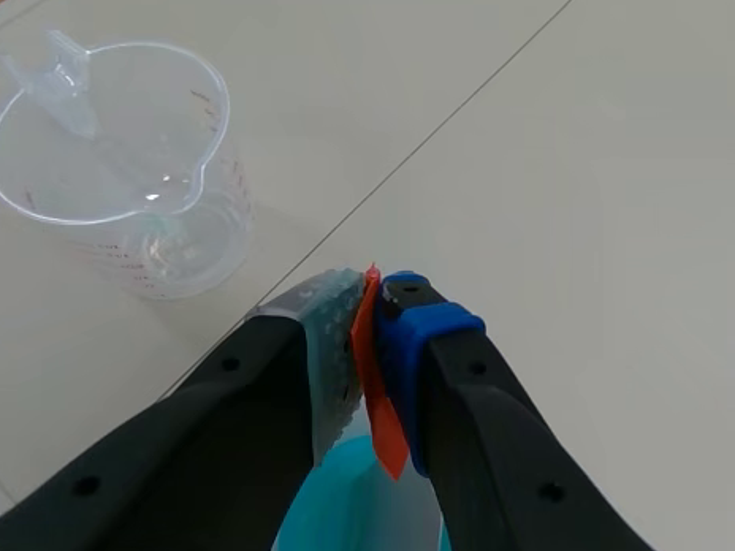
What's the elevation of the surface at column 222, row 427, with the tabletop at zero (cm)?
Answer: 20 cm.
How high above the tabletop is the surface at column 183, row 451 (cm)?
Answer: 21 cm.
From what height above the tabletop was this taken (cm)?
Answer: 28 cm.
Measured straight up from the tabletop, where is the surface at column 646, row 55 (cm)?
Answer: 0 cm.
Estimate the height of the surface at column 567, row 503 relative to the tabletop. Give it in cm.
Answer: 21 cm.
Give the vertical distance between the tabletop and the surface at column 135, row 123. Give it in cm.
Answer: 5 cm.
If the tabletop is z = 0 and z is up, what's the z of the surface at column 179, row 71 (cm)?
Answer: 7 cm.
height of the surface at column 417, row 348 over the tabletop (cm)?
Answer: 19 cm.
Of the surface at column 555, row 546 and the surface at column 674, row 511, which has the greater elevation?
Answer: The surface at column 555, row 546.
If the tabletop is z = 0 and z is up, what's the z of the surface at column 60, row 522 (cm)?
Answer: 22 cm.
